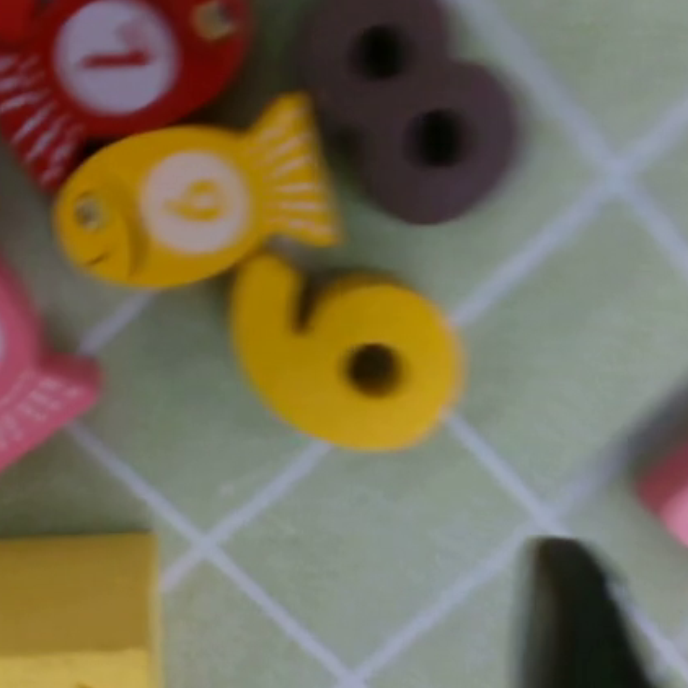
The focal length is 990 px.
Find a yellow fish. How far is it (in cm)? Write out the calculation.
Location: (168, 206)
Edge pixels: (59, 236), (322, 166)
Apparent span = sqrt((322 - 59)^2 + (236 - 166)^2) = 272 px
Physical span ≈ 3.8 cm
Depth = focal length * physical span / apparent span = 990 * 3.8 / 272 = 13.8 cm
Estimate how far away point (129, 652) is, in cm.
13.5
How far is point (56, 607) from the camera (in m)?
0.144
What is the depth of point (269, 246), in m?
0.153
